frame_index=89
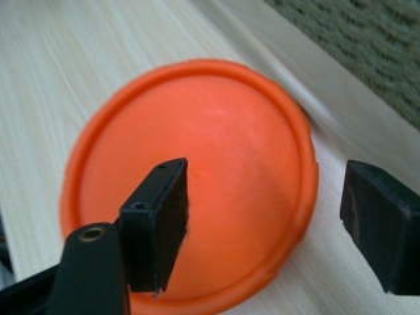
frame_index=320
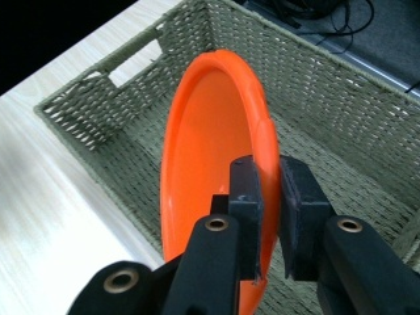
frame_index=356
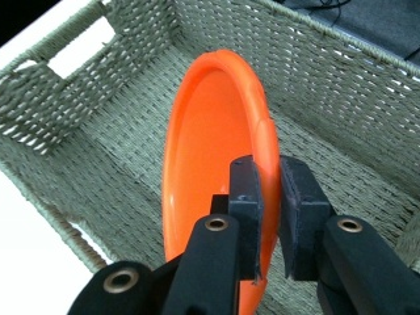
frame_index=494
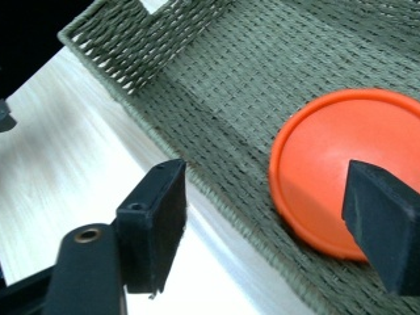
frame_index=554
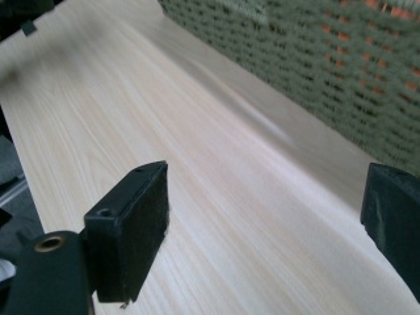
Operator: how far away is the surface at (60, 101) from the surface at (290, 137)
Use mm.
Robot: 298
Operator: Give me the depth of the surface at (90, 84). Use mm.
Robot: 377
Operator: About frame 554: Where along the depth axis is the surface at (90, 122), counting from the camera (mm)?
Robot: 339
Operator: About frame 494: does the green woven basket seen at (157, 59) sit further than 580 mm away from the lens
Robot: no
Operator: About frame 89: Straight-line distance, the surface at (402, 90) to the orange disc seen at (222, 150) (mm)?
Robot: 103
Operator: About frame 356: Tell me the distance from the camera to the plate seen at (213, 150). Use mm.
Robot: 202
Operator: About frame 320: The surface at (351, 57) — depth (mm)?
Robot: 1403
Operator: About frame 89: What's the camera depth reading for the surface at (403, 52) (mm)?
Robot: 125
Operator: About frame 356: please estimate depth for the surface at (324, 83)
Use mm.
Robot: 281
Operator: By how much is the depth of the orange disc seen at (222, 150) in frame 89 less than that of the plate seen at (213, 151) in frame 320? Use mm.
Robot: 29
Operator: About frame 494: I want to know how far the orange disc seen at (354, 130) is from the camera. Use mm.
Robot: 237
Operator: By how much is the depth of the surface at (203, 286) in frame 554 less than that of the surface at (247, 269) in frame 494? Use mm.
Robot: 45
